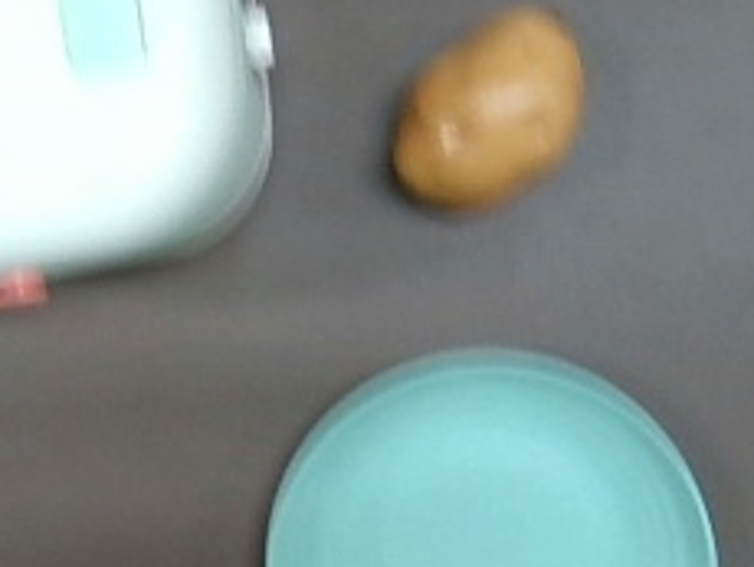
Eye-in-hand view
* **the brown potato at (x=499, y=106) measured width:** 9.0 centimeters
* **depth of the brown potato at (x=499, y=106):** 51.8 centimeters
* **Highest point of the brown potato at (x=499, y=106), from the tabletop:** 5.9 centimeters
